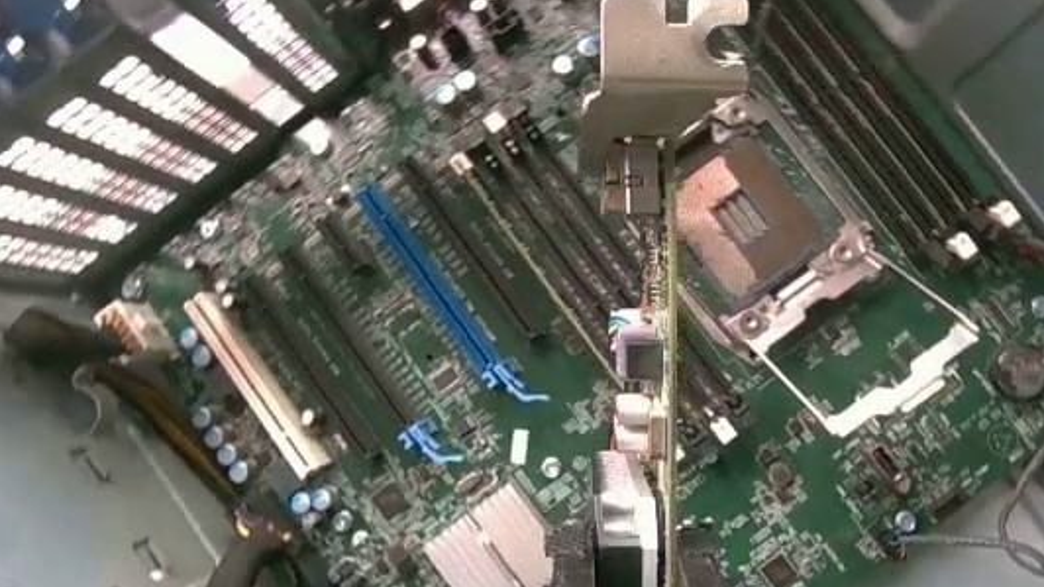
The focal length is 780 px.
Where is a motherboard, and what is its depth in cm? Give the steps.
Pixel: (403, 319)
Edge pixels: (319, 553), (914, 81)
Size in the image = sqrt((914 - 319)^2 + (553 - 81)^2) = 759 px
True size: about 30.8 cm
Distance = focal length * true size / size in the image = 780 * 30.8 / 759 = 31.7 cm
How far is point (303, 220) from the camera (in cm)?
32.2
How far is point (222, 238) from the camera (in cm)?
32.3
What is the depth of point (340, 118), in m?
0.324
